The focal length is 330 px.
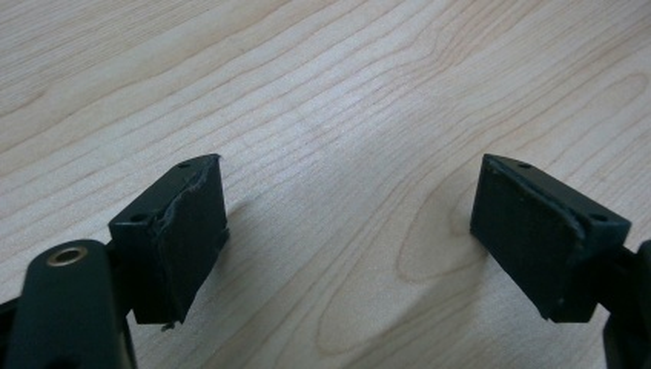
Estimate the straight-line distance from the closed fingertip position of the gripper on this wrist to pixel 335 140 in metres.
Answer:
0.018

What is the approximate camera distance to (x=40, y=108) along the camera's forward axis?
4.69 inches

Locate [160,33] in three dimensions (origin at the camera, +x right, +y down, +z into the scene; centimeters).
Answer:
(-6.7, -6.2, 13.5)

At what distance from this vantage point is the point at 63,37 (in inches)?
5.27

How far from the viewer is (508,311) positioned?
0.091 metres

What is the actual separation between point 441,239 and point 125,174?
0.336ft

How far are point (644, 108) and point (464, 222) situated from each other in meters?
0.085

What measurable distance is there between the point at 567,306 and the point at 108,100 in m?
0.149

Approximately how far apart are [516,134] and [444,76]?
0.111 ft

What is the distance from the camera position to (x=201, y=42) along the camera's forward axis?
0.133m

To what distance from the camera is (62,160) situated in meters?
0.110

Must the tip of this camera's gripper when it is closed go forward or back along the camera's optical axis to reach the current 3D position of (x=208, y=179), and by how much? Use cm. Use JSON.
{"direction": "back", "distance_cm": 3.2}

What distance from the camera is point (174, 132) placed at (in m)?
0.115

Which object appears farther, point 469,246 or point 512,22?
point 512,22

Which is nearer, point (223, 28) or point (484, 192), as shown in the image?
point (484, 192)

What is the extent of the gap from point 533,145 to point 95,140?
0.494 feet

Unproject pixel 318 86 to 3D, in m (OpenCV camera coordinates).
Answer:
(-0.003, -0.036, 0.124)

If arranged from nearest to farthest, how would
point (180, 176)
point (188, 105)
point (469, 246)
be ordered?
point (180, 176), point (469, 246), point (188, 105)

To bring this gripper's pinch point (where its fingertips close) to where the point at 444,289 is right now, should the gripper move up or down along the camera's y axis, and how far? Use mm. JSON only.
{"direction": "down", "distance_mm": 28}

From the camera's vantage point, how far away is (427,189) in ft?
0.349

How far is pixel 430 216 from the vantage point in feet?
0.337

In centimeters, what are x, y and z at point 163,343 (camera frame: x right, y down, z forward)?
(-4.3, 4.2, 8.8)

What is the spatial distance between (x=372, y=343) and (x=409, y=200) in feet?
0.141

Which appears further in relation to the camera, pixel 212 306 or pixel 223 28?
pixel 223 28

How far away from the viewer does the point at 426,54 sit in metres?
0.131

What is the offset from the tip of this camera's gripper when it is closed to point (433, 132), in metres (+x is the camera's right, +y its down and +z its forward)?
(0.028, -0.020, 0.004)

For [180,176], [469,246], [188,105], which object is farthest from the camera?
[188,105]
